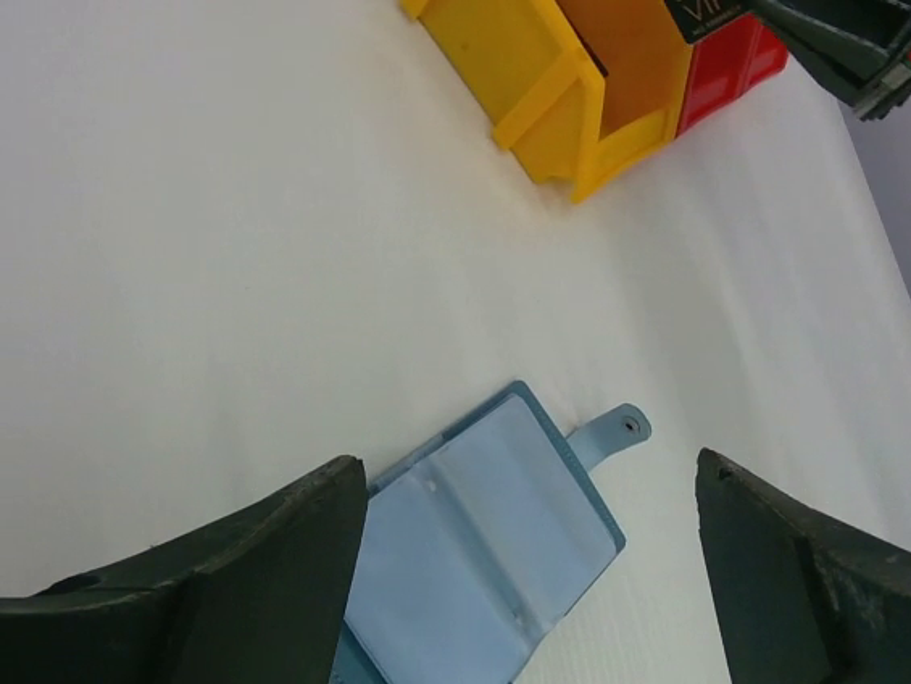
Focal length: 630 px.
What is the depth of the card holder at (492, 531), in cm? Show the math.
True span ≈ 10.2 cm
Opposite edges: (378, 480), (556, 621)
Span in pixels = sqrt((556 - 378)^2 + (621 - 480)^2) = 227 px
Distance = focal length * true span / span in pixels = 630 * 10.2 / 227 = 28.3 cm
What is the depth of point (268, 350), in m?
0.254
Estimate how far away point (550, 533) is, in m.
0.295
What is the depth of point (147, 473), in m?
0.217
